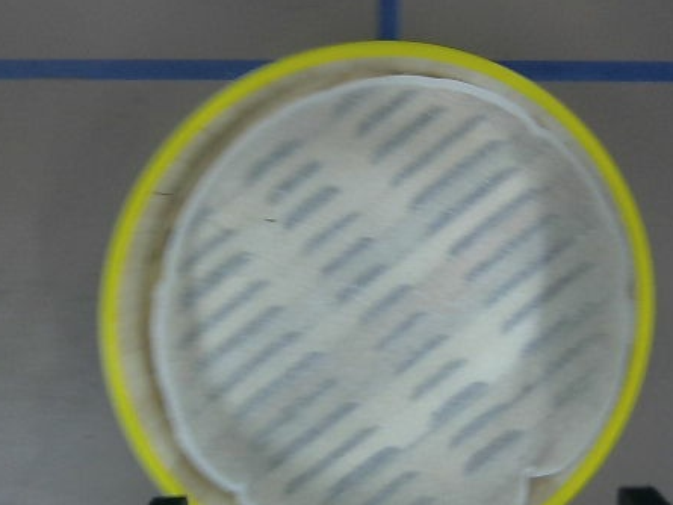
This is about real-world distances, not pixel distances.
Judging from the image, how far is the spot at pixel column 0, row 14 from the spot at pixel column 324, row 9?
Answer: 0.160 meters
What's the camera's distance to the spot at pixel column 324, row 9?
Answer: 0.339 meters
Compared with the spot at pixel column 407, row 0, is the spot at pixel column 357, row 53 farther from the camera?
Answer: no
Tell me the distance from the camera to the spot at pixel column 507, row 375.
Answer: 0.315 meters
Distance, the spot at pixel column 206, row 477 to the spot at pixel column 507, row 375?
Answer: 0.141 meters
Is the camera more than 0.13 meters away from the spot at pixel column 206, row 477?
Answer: yes
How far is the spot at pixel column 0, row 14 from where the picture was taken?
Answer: 0.347 meters
